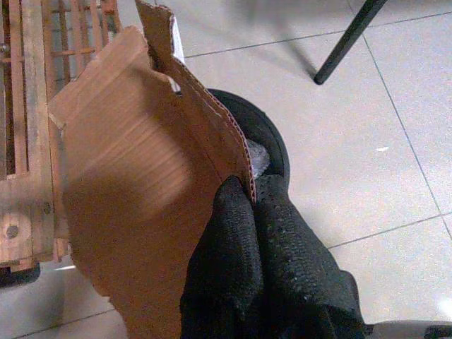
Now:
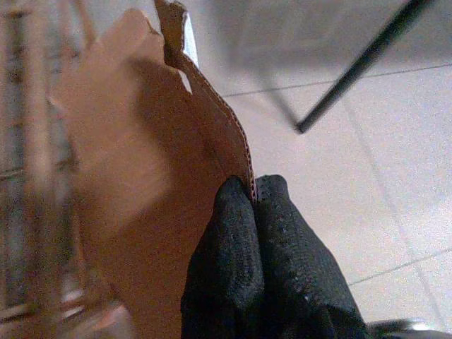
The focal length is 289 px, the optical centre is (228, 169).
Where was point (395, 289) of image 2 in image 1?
[420, 241]
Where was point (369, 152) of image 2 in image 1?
[392, 102]
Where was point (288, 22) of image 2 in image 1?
out of view
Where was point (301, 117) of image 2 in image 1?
[317, 67]
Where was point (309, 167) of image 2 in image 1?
[327, 118]
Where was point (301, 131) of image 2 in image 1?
[318, 82]
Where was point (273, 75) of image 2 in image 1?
[287, 25]
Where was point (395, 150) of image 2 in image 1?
[421, 99]
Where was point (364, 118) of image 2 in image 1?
[387, 66]
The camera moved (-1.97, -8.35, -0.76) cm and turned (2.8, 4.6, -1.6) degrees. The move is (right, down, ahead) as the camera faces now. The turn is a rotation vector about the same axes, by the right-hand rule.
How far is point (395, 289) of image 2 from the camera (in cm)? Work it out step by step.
Match in image 1: (420, 241)
Lens distortion: small
Corrected for the turn = (420, 241) rotated by (-2.8, -4.6, 1.6) degrees = (388, 257)
Disparity in y = 257 - 289 = -32 px
Pixels from centre = 257 - 169 = 88 px
Depth = (focal length × move down - pixels from centre × move ahead) / disparity = (289 × (-8.35) - 88 × (-0.76)) / (-32) = (-2413.15 - (-66.88)) / (-32) = -2346.27 / (-32) = 73.3 cm
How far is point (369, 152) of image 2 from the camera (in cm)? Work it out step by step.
Match in image 1: (392, 102)
Lens distortion: small
Corrected for the turn = (392, 102) rotated by (-2.8, -4.6, 1.6) degrees = (363, 123)
Disparity in y = 123 - 152 = -29 px
Pixels from centre = 123 - 169 = -46 px
Depth = (focal length × move down - pixels from centre × move ahead) / disparity = (289 × (-8.35) - (-46) × (-0.76)) / (-29) = (-2413.15 - 34.96) / (-29) = -2448.11 / (-29) = 84.4 cm
